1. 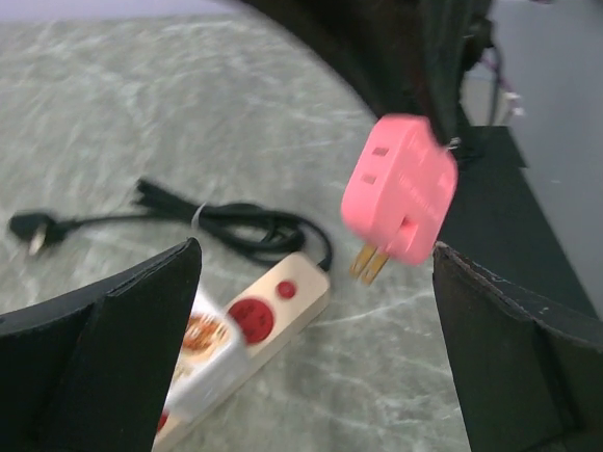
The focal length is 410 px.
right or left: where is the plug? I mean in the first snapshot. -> right
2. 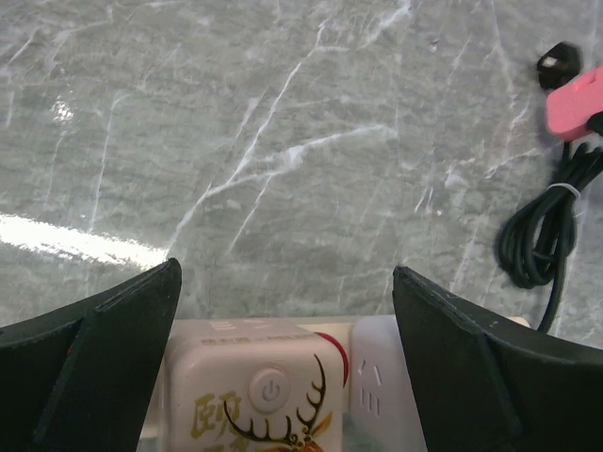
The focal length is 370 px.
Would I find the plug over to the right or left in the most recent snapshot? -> right
